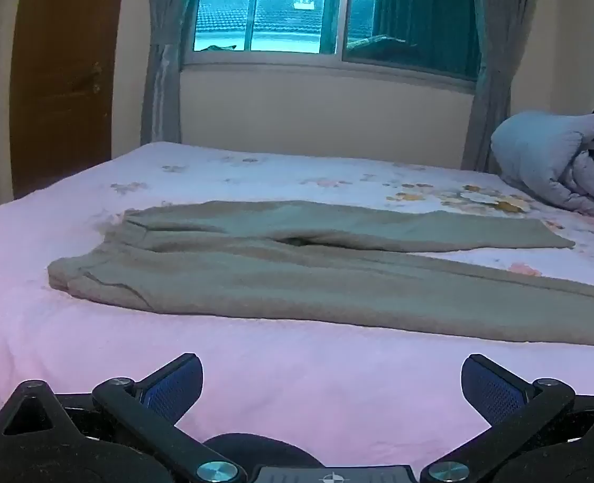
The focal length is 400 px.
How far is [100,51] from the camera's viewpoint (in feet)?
5.929

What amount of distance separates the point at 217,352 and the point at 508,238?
0.572 metres

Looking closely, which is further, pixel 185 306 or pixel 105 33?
pixel 105 33

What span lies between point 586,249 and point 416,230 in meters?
0.403

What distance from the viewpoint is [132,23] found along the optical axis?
174.3cm

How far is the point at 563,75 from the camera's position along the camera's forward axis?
1632mm

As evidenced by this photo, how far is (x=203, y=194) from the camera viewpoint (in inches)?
33.08

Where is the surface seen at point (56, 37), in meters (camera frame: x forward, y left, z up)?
(1.774, 1.439, 1.202)

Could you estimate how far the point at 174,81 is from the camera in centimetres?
180.0

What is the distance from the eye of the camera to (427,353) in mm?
331

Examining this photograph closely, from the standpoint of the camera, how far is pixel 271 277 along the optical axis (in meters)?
0.436

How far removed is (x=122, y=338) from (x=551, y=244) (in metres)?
0.744

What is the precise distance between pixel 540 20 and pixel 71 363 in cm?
242.4

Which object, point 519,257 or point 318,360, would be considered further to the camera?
point 519,257

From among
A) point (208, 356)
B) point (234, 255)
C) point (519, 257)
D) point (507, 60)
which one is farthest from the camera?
point (507, 60)

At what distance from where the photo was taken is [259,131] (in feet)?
6.358

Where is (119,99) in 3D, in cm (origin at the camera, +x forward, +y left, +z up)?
(188.5, 97.0, 76.8)

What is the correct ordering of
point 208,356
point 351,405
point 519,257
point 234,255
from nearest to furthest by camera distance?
1. point 351,405
2. point 208,356
3. point 234,255
4. point 519,257

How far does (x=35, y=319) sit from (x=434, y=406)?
1.260 ft

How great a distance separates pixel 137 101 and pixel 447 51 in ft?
5.476

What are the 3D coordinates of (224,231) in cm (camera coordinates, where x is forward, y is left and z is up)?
(58.2, 10.8, 1.5)

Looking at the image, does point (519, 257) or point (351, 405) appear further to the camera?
point (519, 257)

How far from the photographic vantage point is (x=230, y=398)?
0.275 m
